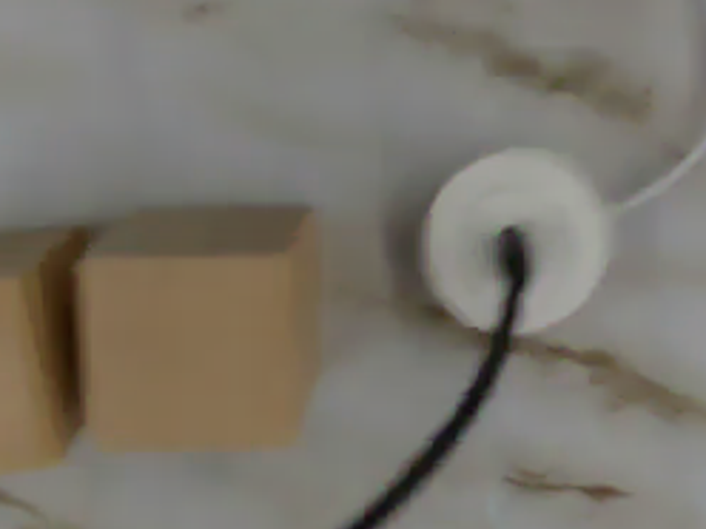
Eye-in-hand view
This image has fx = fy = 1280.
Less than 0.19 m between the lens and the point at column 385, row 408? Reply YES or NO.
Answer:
NO
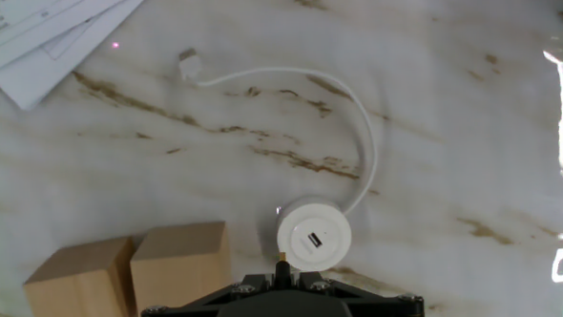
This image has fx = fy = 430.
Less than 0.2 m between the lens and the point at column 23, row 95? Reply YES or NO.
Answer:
NO
